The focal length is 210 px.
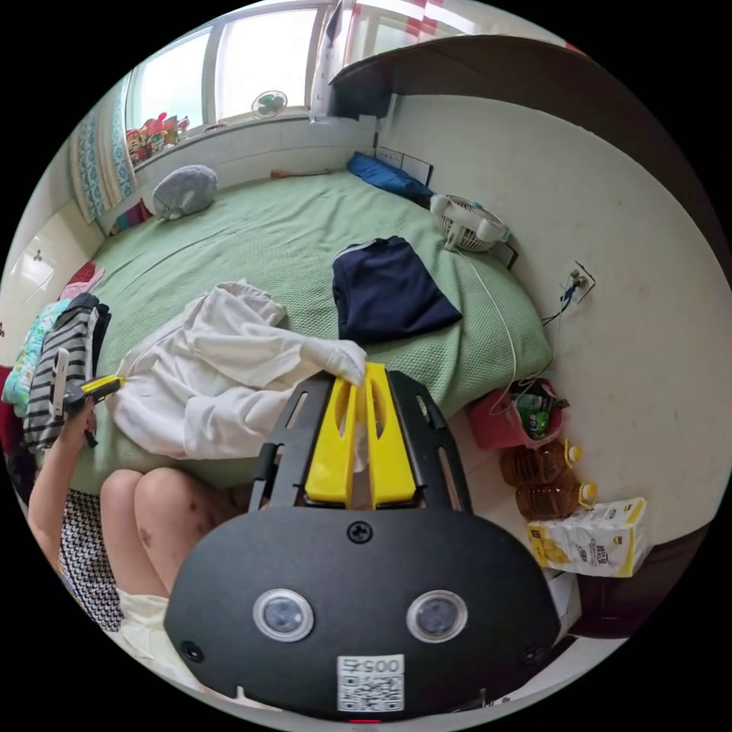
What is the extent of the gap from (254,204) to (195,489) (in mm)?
1017

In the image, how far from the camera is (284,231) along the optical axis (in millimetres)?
525

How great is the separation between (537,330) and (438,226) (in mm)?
437

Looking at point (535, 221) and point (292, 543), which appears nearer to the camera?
point (292, 543)

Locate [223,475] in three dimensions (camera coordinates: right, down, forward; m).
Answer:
(-0.257, 0.183, 0.297)

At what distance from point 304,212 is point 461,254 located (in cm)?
54.3

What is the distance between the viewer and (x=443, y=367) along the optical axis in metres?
0.37

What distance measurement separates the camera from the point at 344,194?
0.72 m

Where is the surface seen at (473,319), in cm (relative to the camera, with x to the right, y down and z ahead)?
(22.4, -11.0, 42.1)

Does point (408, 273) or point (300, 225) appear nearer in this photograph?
point (408, 273)

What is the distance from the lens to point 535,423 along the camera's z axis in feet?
1.74

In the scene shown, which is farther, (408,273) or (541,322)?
(541,322)

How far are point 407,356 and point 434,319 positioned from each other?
0.314ft

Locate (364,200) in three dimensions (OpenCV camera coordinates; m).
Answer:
(-0.020, -0.684, 0.699)

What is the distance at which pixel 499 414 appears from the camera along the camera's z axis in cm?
61.0

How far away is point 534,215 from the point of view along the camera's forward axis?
44.4 centimetres

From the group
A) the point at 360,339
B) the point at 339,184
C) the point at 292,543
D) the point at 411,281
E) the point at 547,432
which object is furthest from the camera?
the point at 339,184

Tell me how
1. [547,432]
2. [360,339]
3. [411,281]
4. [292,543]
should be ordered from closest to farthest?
[292,543] → [360,339] → [411,281] → [547,432]

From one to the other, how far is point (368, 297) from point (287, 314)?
15.4cm

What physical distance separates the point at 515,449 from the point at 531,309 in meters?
0.54

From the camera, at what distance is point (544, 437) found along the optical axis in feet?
1.68

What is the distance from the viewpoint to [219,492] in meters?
0.32

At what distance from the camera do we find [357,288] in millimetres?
390
